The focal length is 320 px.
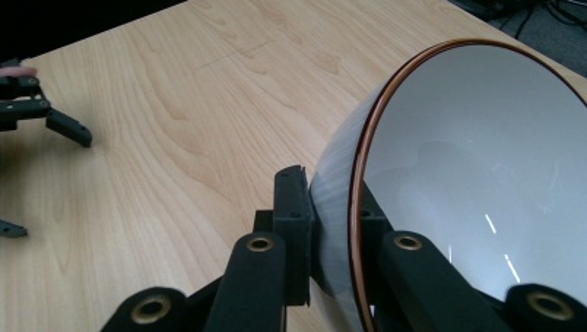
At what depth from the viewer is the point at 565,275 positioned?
135 millimetres

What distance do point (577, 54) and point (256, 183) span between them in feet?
5.492

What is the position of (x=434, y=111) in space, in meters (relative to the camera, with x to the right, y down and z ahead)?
(0.060, -0.023, 0.136)

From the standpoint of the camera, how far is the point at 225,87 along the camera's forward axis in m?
0.338

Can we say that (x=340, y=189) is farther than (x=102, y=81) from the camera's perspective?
No

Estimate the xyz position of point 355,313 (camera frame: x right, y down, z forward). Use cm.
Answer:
(1.4, 3.3, 7.0)

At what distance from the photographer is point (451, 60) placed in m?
0.113

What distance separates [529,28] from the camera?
4.774 feet

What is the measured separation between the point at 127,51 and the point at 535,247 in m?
0.440

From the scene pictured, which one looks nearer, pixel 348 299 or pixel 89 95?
pixel 348 299

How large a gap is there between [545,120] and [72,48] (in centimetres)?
49.6

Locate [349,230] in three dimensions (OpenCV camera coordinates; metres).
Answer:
(0.013, 0.015, 0.073)

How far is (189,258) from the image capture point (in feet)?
0.771

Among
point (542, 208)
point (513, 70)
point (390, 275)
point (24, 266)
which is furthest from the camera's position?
point (24, 266)

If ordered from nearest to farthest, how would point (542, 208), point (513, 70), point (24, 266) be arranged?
1. point (513, 70)
2. point (542, 208)
3. point (24, 266)

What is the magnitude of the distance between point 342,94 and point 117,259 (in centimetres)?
24.6

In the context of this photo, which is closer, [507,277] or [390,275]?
[390,275]

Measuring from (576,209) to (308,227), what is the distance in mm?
130

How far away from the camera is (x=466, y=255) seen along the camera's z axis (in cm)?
15.7

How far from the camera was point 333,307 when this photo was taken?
0.078 m

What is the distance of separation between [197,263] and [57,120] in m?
0.187

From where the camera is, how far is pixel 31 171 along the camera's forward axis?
0.297m

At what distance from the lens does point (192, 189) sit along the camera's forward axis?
0.884 feet
